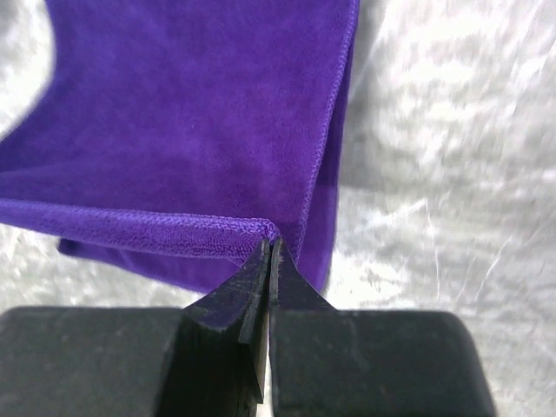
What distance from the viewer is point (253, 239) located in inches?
6.18

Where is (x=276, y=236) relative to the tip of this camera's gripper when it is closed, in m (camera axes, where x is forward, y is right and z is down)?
(0.006, 0.002, -0.005)

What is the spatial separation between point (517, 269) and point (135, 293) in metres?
0.33

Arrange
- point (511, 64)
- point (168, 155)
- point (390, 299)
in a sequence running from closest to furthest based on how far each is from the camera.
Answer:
1. point (511, 64)
2. point (390, 299)
3. point (168, 155)

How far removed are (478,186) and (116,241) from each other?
0.745 ft

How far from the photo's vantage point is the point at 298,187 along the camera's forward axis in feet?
0.78

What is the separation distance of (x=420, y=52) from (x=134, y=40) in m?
0.24

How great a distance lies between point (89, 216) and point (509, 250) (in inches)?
10.36

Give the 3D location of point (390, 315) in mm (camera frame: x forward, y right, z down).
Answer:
(33, 10, 11)

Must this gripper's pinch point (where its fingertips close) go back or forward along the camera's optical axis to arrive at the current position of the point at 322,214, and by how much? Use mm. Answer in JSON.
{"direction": "forward", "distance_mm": 109}

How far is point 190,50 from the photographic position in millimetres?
282

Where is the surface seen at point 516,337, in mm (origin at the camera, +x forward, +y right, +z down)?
(223, 153, 86)

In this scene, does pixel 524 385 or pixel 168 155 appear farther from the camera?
pixel 168 155

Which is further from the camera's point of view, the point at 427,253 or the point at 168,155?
the point at 168,155

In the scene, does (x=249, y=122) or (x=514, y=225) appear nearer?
(x=514, y=225)

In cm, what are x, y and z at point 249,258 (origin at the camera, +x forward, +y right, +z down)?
(11.9, -1.2, 1.8)

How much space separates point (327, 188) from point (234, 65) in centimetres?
12.2

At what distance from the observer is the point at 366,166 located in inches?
9.71

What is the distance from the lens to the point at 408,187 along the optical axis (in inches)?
9.34

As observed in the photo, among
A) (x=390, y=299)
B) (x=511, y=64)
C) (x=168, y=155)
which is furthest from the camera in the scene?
(x=168, y=155)

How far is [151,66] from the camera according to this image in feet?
0.97

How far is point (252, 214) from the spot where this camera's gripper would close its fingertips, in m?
0.10

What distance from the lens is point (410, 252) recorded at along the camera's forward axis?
242 mm

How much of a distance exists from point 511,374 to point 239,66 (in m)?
0.29

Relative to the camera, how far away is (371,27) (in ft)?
0.77

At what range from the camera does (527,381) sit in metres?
0.22

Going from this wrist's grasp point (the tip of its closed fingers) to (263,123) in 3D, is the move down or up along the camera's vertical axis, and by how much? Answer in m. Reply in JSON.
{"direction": "up", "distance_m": 0.080}
